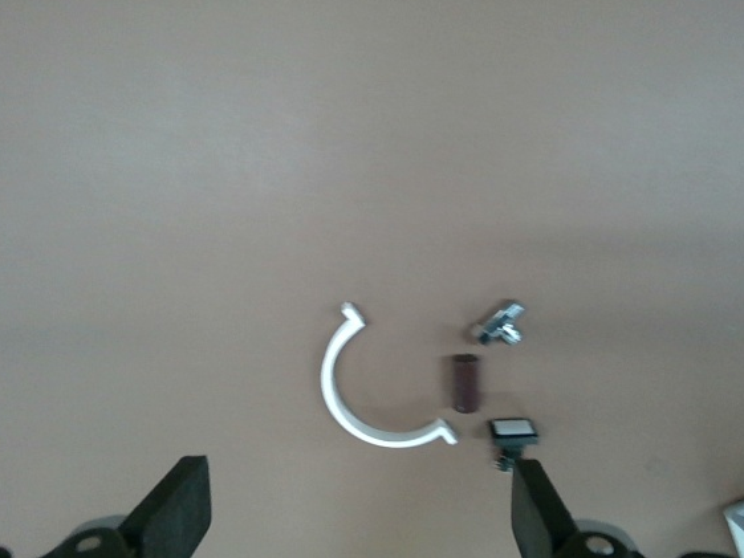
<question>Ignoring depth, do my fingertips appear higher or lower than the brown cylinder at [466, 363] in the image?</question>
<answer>lower</answer>
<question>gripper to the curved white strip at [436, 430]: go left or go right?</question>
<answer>right</answer>
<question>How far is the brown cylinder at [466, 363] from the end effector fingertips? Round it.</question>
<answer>16 inches</answer>
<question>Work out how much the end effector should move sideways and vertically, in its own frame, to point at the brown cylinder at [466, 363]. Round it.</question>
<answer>right 4 inches, down 2 inches</answer>
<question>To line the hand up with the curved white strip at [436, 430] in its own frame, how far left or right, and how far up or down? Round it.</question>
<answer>right 2 inches, down 5 inches</answer>
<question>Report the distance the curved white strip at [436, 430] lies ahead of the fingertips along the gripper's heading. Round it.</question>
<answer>16 inches</answer>
